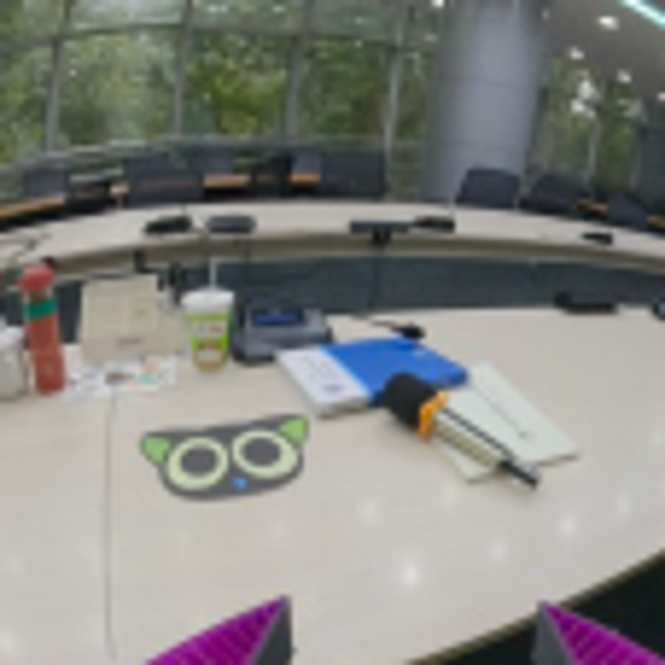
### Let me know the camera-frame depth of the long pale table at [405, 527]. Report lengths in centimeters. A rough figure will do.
56 centimeters, roughly.

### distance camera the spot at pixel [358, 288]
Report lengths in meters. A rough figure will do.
Roughly 2.57 meters.

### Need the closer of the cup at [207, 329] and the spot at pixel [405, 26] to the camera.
The cup at [207, 329], by the look of it.

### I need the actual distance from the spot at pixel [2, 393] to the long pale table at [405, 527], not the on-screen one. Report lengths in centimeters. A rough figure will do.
Somewhere around 74 centimeters.

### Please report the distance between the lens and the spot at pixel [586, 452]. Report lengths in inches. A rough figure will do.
Roughly 28 inches from the viewpoint.

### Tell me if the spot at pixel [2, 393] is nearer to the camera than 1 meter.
yes

